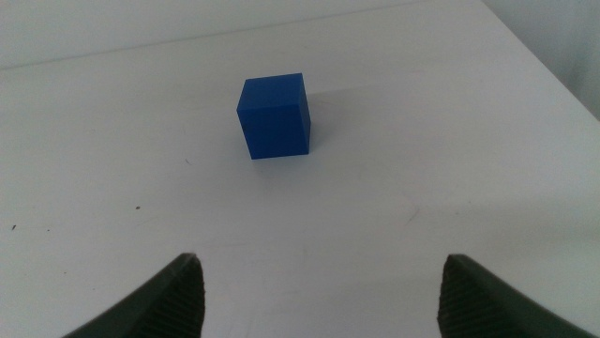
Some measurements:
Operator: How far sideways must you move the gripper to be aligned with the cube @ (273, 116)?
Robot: Should be 2.7cm to the left.
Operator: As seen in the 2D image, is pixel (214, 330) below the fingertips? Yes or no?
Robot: Yes.
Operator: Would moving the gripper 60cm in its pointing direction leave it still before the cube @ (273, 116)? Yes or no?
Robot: No
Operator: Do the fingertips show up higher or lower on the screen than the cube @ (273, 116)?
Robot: The fingertips are lower in the camera image.
